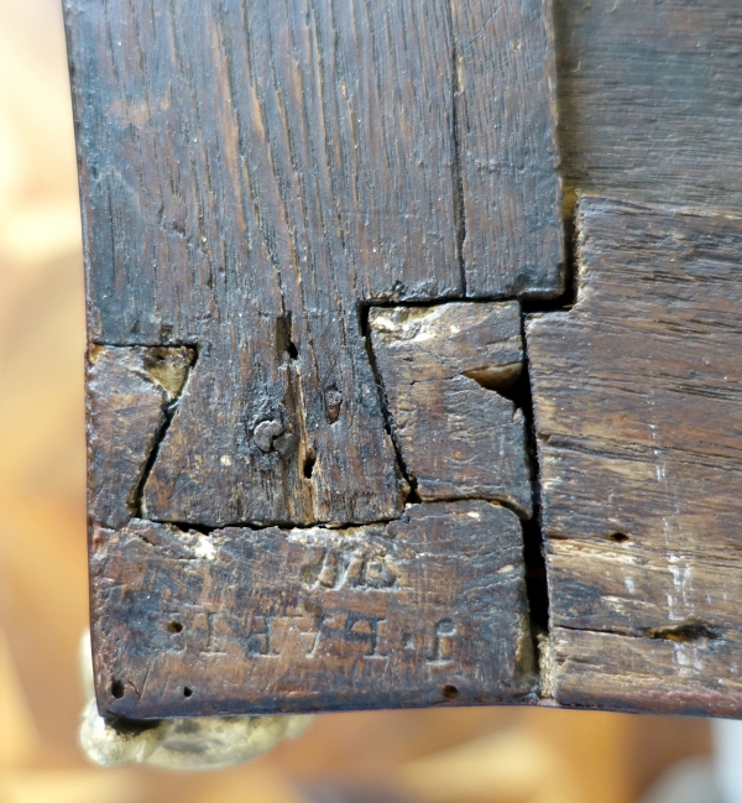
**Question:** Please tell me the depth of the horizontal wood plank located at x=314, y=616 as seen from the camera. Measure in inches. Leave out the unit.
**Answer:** 3

